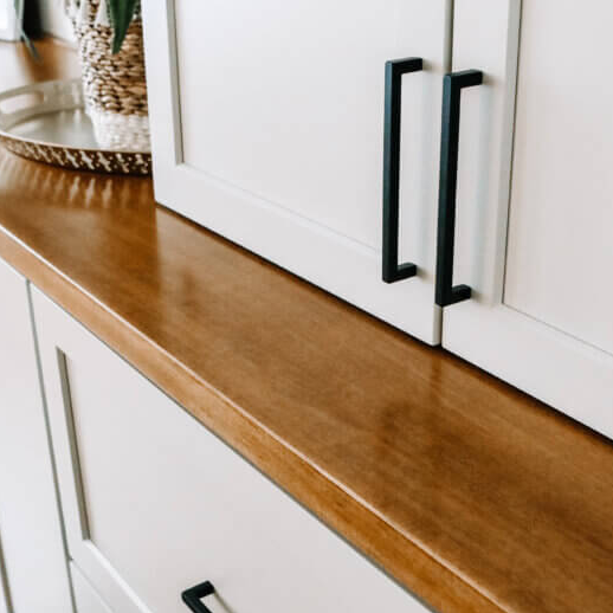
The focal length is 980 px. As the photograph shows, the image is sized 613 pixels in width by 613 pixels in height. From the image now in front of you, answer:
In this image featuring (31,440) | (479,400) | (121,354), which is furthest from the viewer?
(31,440)

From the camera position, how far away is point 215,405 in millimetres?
700

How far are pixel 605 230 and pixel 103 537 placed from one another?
25.1 inches

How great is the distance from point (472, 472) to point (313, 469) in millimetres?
100

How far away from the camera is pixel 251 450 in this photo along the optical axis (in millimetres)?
672

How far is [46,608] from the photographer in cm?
126

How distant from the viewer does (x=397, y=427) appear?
2.15ft

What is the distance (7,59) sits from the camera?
184cm

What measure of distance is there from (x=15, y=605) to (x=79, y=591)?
0.36m

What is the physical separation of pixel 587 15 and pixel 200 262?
46 centimetres

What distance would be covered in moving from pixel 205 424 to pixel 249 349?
68 mm

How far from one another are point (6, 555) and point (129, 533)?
0.51 meters

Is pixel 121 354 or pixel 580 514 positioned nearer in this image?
pixel 580 514

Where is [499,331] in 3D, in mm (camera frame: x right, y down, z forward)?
(136, 18, 686)

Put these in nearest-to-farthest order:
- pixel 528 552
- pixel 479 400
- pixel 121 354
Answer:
pixel 528 552 < pixel 479 400 < pixel 121 354

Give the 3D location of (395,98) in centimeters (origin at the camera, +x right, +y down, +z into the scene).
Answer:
(6, -14, 66)

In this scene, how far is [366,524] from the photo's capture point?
581 millimetres

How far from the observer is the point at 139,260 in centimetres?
92

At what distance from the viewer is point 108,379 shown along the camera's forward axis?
88 centimetres

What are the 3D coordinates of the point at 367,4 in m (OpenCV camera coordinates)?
(0.04, -0.22, 0.71)

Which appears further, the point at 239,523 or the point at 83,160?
the point at 83,160

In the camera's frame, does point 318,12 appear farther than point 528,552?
Yes

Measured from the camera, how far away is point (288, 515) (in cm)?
67
